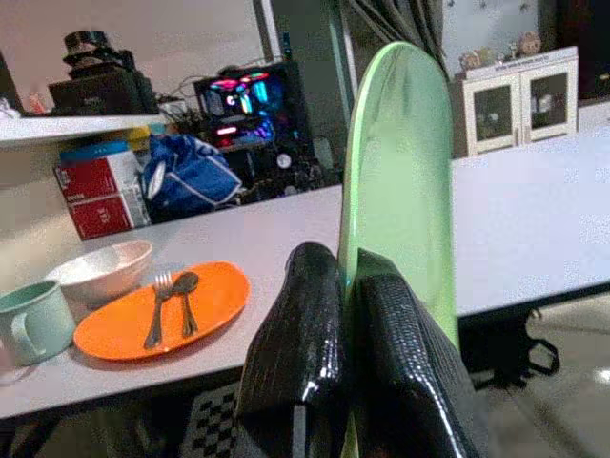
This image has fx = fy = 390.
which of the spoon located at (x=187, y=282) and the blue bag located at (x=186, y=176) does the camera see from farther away the blue bag
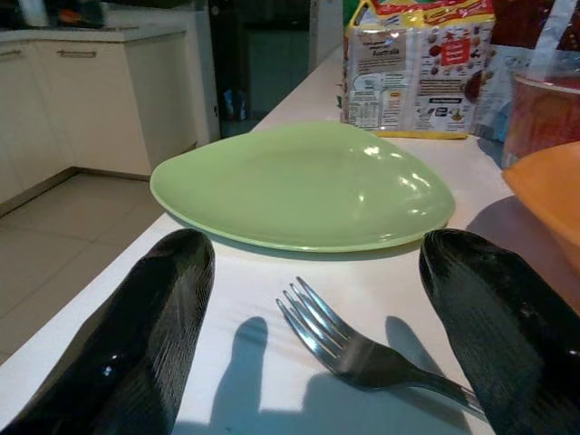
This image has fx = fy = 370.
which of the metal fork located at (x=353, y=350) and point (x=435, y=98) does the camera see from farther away point (x=435, y=98)
